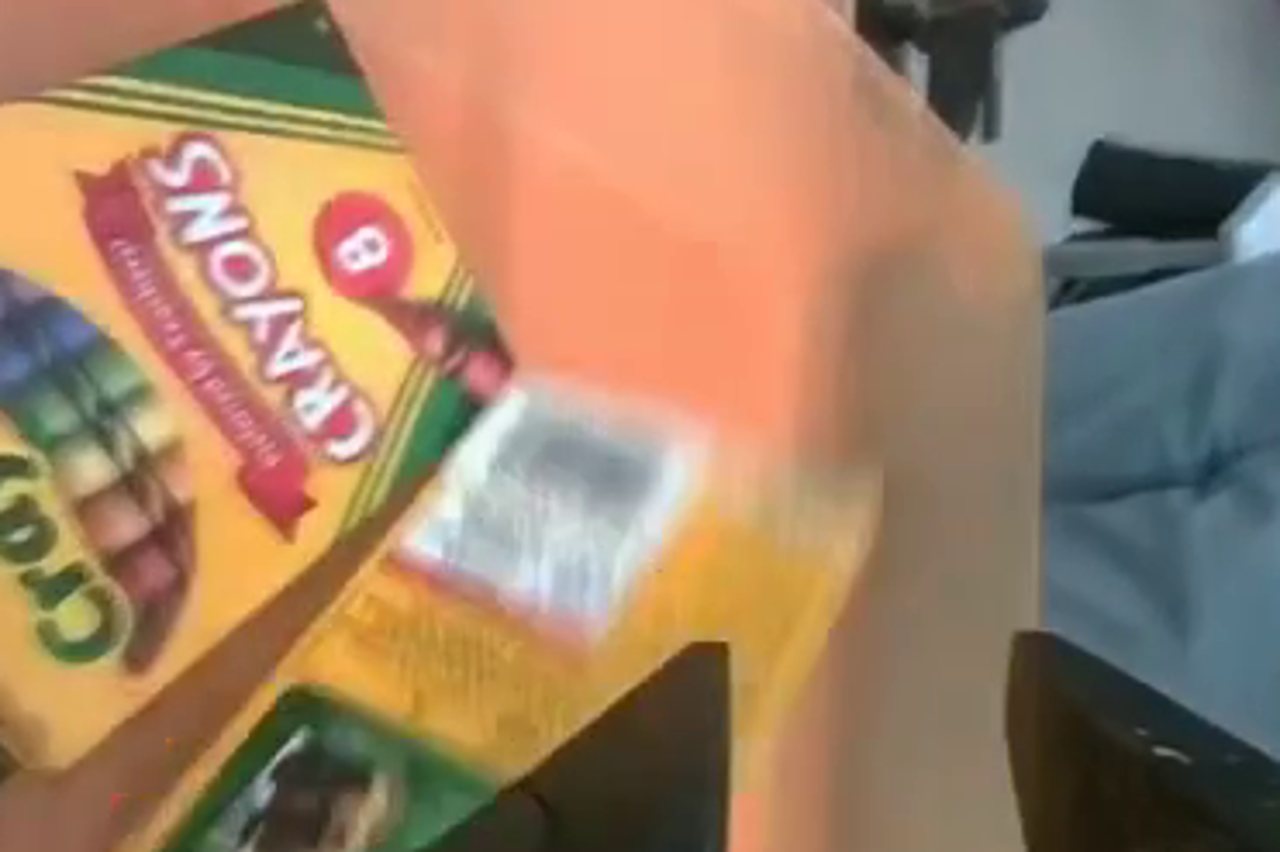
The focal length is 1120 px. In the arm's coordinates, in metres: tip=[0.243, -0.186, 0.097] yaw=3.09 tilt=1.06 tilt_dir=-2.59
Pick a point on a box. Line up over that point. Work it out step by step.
Box: pixel (50, 374)
Where the gripper would land: (295, 681)
Offset right in the picture ≈ -0.037 m
Offset up in the picture ≈ 0.038 m
Picture right, in the arm's axes = (cos(yaw), sin(yaw)) = (cos(3.09), sin(3.09)) = (-0.999, 0.052)
Picture up, in the arm's axes = (-sin(yaw), cos(yaw)) = (-0.052, -0.999)
Move = offset right × picture right + offset up × picture up = -0.037 × (-0.999, 0.052) + 0.038 × (-0.052, -0.999) = (0.035, -0.040) m
New position = tip + move = (0.243, -0.186) + (0.035, -0.040) = (0.278, -0.226) m
Length of the move = √(0.035² + (-0.040)²) = 0.053 m
Lined up already (within 0.02 m)? 0.053 ≥ 0.02, so no
